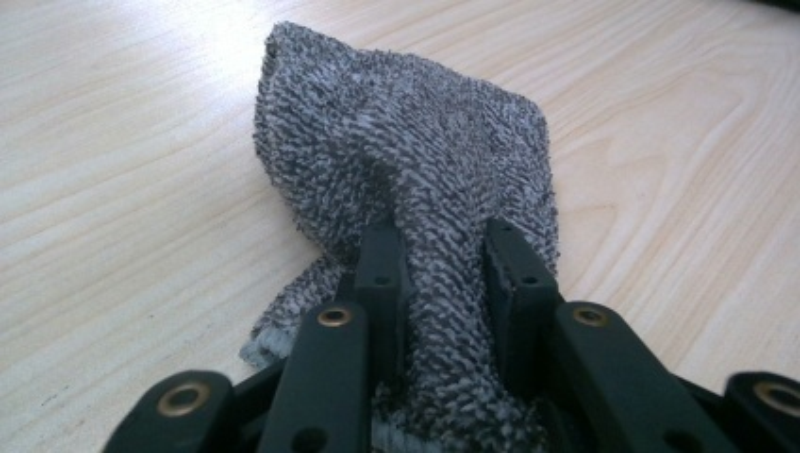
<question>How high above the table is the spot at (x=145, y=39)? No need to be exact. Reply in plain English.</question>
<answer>Its height is 0 centimeters.</answer>
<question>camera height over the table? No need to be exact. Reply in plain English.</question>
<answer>The camera is at 13 centimeters.</answer>
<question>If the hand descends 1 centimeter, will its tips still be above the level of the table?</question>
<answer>Yes</answer>
